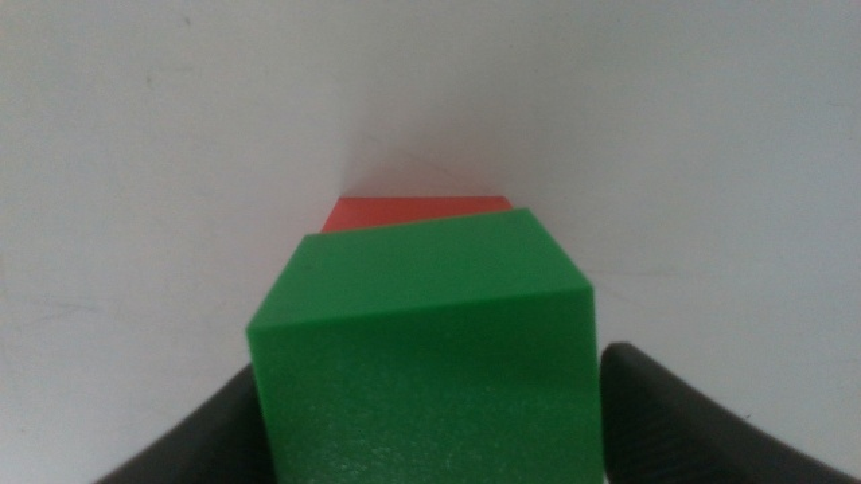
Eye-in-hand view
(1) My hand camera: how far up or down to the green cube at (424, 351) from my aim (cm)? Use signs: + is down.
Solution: -2.1
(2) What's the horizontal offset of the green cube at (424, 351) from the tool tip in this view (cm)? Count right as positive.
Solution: -0.6
